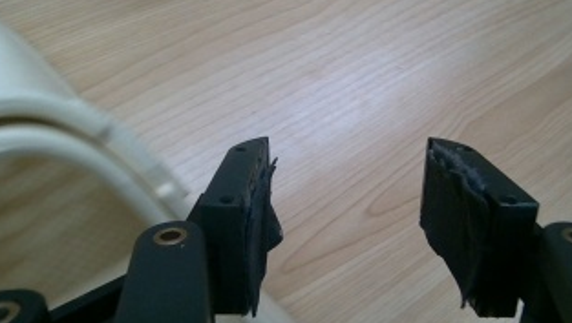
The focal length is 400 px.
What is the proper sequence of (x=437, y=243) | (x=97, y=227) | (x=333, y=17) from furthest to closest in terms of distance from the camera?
(x=333, y=17), (x=97, y=227), (x=437, y=243)

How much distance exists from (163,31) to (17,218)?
0.358ft

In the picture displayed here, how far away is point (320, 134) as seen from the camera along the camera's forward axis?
202 millimetres

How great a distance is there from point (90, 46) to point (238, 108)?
78 mm

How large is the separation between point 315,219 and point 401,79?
9.5cm

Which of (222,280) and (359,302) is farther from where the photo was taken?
(359,302)

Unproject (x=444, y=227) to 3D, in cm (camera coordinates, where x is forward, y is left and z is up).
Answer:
(9.3, -3.8, -1.6)

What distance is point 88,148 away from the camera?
3.65 inches

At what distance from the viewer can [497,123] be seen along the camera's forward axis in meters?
0.219

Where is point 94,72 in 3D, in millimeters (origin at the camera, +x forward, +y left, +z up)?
(196, 92, 43)

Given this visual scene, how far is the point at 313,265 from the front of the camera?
0.182 metres

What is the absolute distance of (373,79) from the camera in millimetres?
217

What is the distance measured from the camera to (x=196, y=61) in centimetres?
20.5

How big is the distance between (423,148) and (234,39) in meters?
0.116

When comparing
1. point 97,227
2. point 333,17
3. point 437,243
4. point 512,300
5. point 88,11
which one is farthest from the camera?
point 333,17

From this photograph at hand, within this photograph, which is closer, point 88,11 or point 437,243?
point 437,243

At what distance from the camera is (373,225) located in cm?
19.1

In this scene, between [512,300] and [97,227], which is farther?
[97,227]

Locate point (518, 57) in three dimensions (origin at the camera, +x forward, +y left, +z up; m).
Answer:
(0.236, -0.144, 0.064)

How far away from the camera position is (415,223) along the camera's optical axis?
19.4 cm

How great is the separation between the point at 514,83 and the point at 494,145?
46 mm

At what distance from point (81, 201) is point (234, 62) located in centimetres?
9.8

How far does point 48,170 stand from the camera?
7.05 inches
